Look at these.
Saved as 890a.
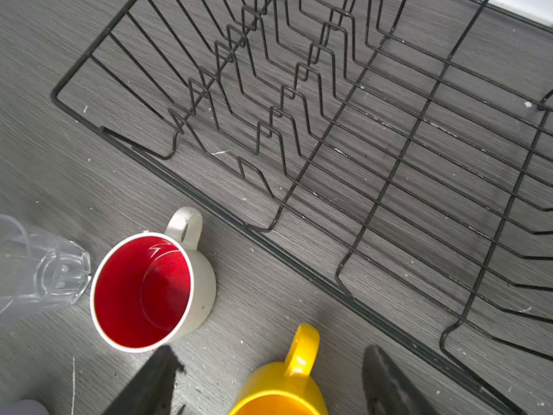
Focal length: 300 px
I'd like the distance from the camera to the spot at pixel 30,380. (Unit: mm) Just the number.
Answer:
309
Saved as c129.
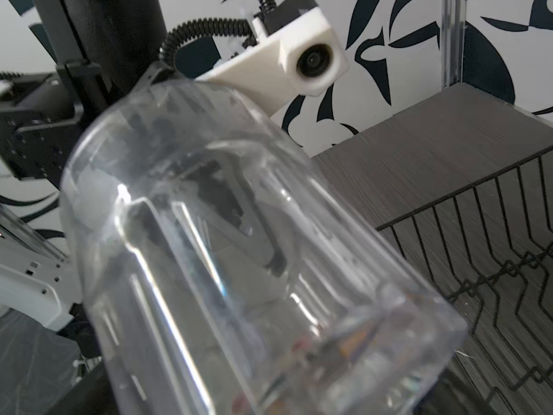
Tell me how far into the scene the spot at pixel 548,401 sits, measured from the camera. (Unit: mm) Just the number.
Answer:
301
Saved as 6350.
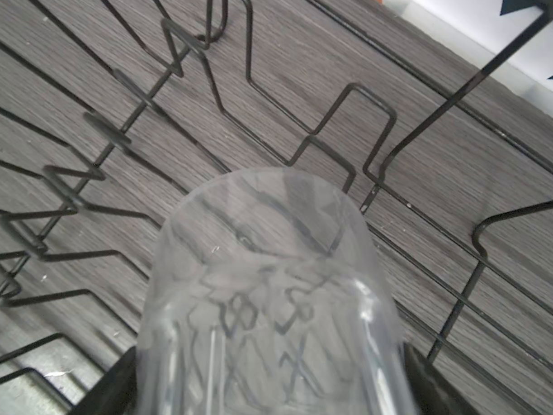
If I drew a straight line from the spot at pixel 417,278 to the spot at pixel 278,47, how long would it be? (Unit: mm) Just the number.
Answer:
180
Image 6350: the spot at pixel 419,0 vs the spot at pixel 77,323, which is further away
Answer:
spot at pixel 419,0
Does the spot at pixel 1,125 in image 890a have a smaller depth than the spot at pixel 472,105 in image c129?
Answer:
yes
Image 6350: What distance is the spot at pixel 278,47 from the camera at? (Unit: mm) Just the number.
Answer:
216
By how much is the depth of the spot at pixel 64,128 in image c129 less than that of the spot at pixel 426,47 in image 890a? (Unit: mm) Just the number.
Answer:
164
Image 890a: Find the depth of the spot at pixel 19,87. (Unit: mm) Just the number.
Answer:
388
